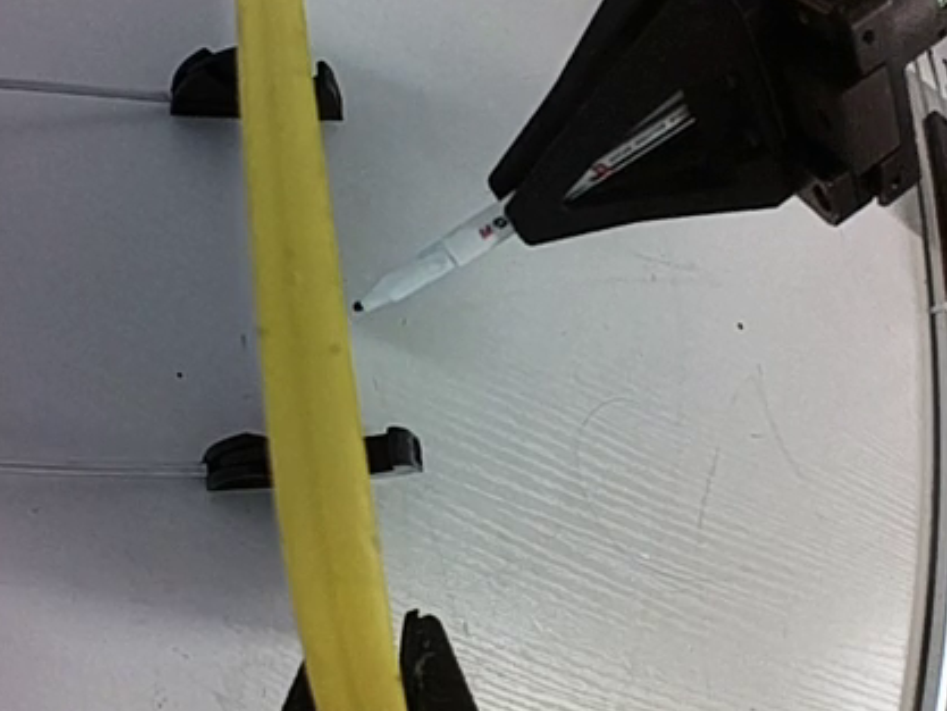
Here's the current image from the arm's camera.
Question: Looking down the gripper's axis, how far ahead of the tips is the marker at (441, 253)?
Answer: About 0.131 meters.

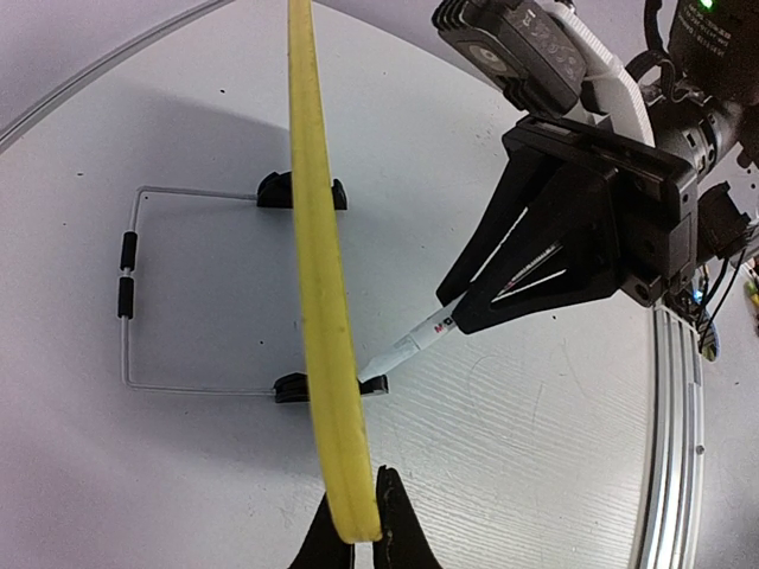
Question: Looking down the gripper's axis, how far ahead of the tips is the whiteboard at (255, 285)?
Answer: About 0.189 meters.

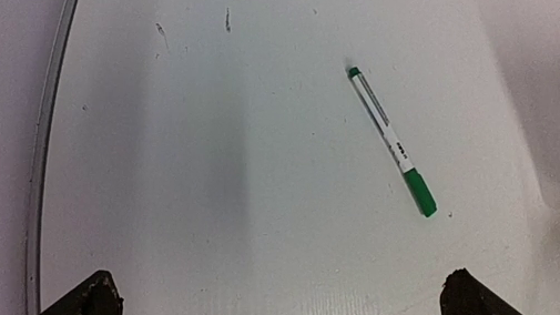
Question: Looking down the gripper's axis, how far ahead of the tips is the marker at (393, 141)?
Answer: About 0.204 meters.

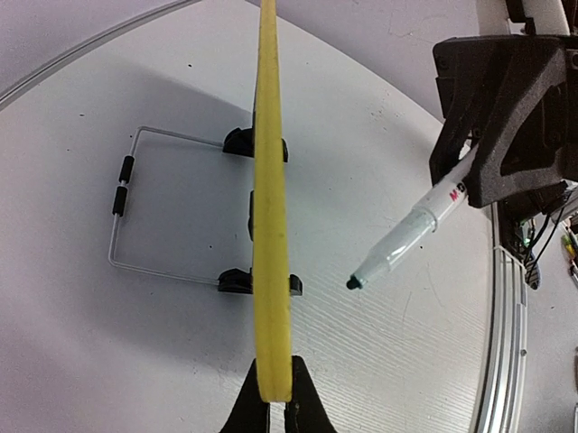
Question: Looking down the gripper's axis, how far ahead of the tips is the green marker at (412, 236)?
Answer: About 0.005 meters.

